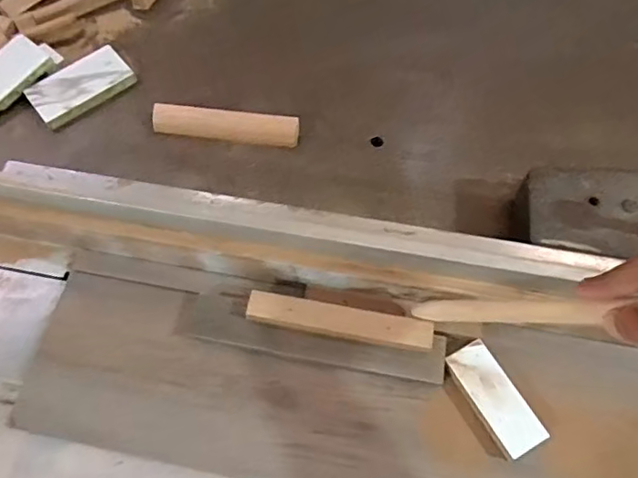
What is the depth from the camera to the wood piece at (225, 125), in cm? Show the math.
Edges: (151, 117), (299, 133)
Actual span across the view ~ 18.1 cm
Apparent span = sqrt((299 - 151)**2 + (133 - 117)**2) = 149 px
Focal length ~ 540 px
Depth = focal length * actual span / apparent span = 540 * 18.1 / 149 = 65.6 cm
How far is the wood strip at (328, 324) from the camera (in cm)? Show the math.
Edges: (247, 304), (434, 338)
Actual span across the view ~ 18.1 cm
Apparent span = sqrt((434 - 247)**2 + (338 - 304)**2) = 190 px
Depth = focal length * actual span / apparent span = 540 * 18.1 / 190 = 51.4 cm
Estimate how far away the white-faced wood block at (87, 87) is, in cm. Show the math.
Edges: (36, 111), (125, 61)
Actual span across the view ~ 13.3 cm
Apparent span = sqrt((125 - 36)**2 + (111 - 61)**2) = 102 px
Depth = focal length * actual span / apparent span = 540 * 13.3 / 102 = 70.4 cm
